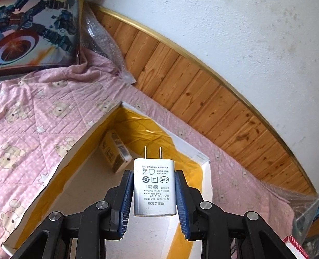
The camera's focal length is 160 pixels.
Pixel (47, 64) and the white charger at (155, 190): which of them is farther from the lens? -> Pixel (47, 64) is more distant.
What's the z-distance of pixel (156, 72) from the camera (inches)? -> 23.2 inches from the camera.
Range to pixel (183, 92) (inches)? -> 23.7 inches.
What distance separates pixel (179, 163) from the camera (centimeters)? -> Looks like 35.2 centimeters.
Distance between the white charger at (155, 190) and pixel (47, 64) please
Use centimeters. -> It's about 49.6 centimeters.
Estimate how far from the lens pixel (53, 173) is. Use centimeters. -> I'd say 14.1 centimeters.
